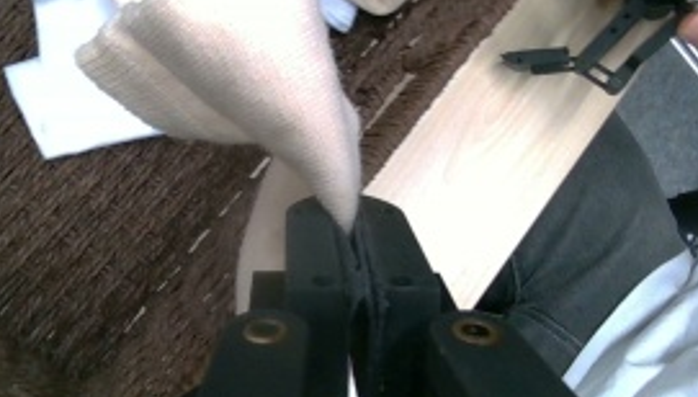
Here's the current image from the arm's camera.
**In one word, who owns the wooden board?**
Unknown

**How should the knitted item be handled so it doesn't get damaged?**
Hold it gently but firmly and avoid pulling hard, so the knit doesn't stretch or snag.

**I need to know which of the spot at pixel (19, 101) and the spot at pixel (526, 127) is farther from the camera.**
spot at pixel (526, 127)

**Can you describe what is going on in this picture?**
A black gripper is holding a cream knitted item above a dark brown textured surface with a pale wooden board beside it. White material lies at the upper left, and a person in dark trousers is partly visible on the right. Part of another black mechanical device shows near the top right.

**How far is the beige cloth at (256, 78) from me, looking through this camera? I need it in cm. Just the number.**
9.2

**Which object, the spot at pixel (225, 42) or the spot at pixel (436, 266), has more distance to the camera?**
spot at pixel (436, 266)

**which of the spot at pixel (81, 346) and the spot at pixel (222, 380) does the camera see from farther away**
spot at pixel (81, 346)

